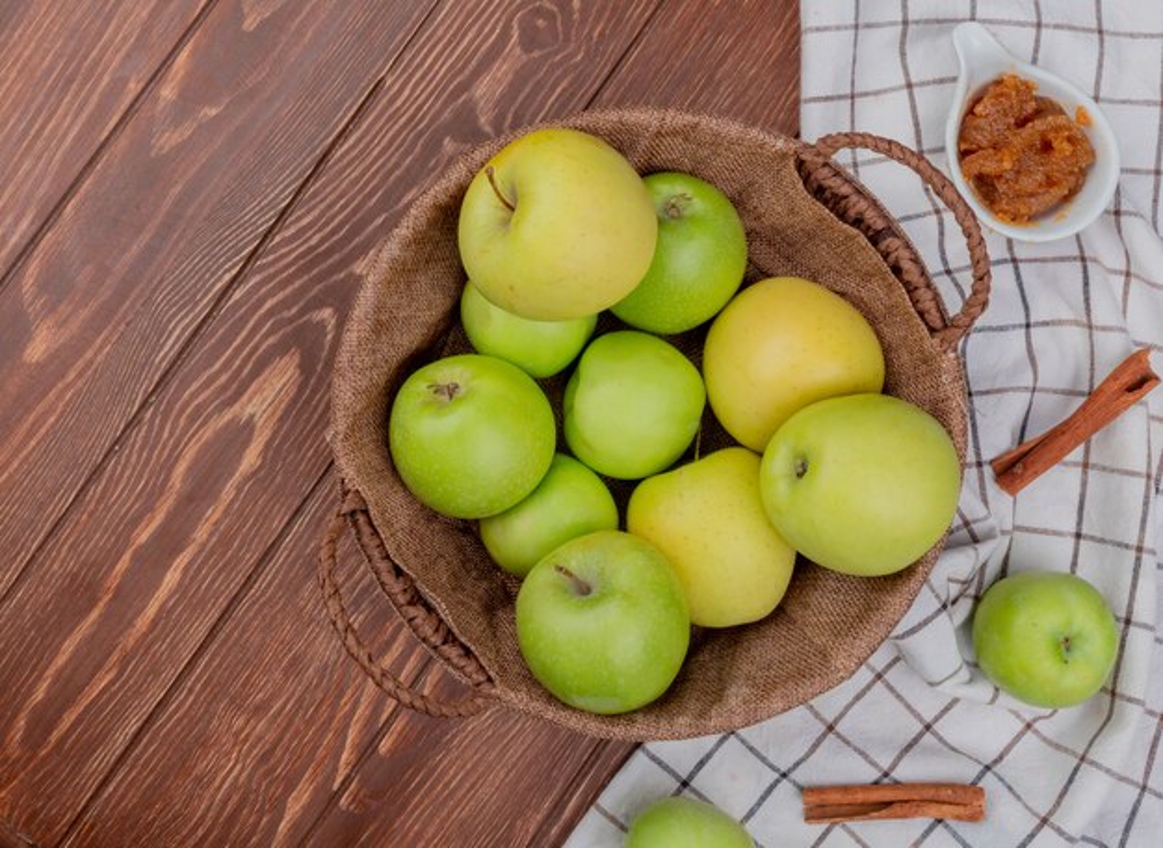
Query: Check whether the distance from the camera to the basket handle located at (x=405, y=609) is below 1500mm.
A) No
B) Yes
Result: B
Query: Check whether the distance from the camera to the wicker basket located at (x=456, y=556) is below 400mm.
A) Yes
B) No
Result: B
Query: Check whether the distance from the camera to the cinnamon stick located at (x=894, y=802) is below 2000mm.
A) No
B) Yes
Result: B
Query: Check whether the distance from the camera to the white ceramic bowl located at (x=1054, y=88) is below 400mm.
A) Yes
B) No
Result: B
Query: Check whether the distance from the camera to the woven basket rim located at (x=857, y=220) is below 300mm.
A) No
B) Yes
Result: A
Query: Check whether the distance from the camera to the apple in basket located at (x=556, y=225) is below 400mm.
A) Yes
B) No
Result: B
